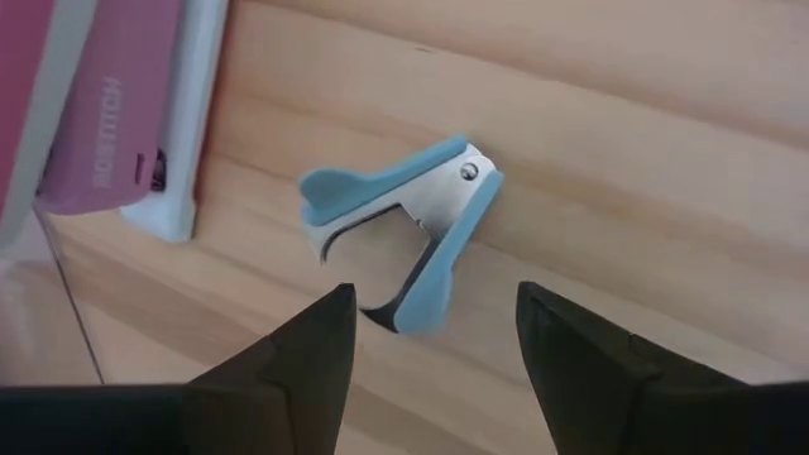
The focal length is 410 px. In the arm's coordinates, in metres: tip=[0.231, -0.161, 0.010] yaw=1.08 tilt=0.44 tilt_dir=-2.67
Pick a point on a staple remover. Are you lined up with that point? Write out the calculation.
Staple remover: pixel (436, 194)
Where the gripper would land: (440, 300)
Error right in the picture ~ -0.003 m
Error up in the picture ~ 0.029 m
Picture right, in the arm's axes = (cos(yaw), sin(yaw)) = (cos(1.08), sin(1.08)) = (0.471, 0.882)
Picture up, in the arm's axes = (-sin(yaw), cos(yaw)) = (-0.882, 0.471)
Move = error right * picture right + error up * picture up = -0.003 * (0.471, 0.882) + 0.029 * (-0.882, 0.471) = (-0.027, 0.011) m
New position = tip + move = (0.231, -0.161) + (-0.027, 0.011) = (0.204, -0.150) m
Distance to move = sqrt((-0.027)**2 + 0.011**2) = 0.029 m
Lined up (within 0.02 m)? 0.029 >= 0.02, so no
